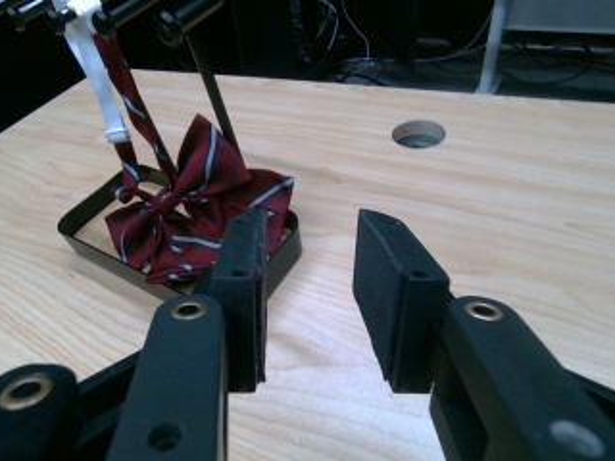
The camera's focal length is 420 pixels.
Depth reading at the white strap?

approximately 254mm

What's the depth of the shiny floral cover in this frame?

not in frame

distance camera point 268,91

approximately 522mm

